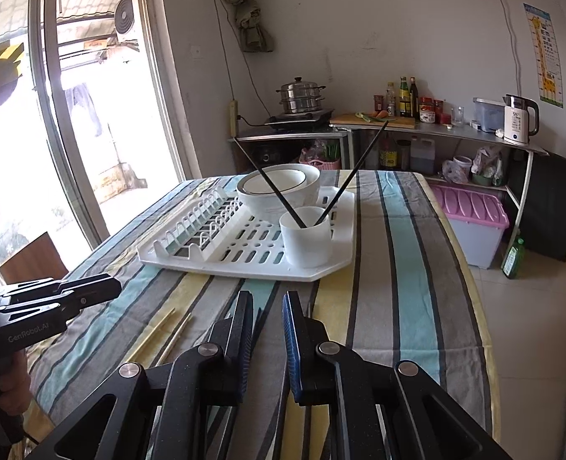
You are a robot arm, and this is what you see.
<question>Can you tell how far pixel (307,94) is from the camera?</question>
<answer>4.4 ft.</answer>
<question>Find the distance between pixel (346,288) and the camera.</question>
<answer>1.0 ft.</answer>
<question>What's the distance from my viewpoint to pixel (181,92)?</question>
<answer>3.8 ft.</answer>
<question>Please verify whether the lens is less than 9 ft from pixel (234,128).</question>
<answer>Yes.</answer>
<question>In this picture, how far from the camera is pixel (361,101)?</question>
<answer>4.8 ft.</answer>
